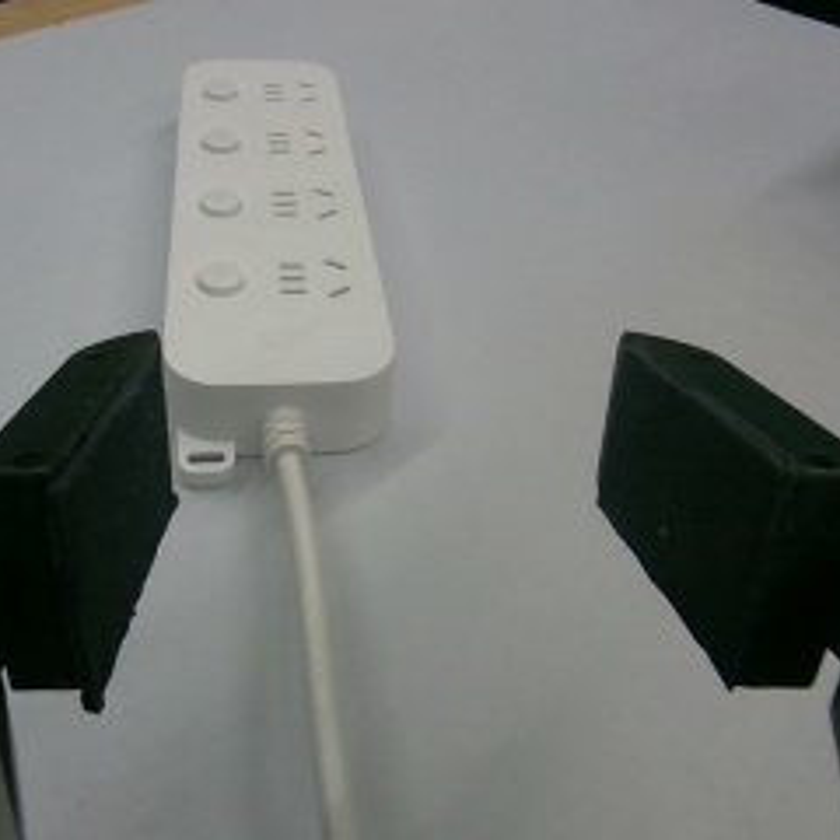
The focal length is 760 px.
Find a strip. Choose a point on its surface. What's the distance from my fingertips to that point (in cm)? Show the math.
Where the fingertips would meet: at (404, 433), depth ~ 11.2 cm
Strip: at (278, 246), depth ~ 25.2 cm
Forward = object depth - fingertip depth = 25.2 - 11.2 = 14.0 cm
Right of the fingertips ~ -2.9 cm
Down from the fingertips ~ -6.0 cm
Distance = sqrt(forward**2 + right**2 + down**2) = sqrt(14.0**2 + (-2.9)**2 + (-6.0)**2) = 15.5 cm
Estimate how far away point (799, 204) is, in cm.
34.4
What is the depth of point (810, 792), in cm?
17.4
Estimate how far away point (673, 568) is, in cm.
9.3
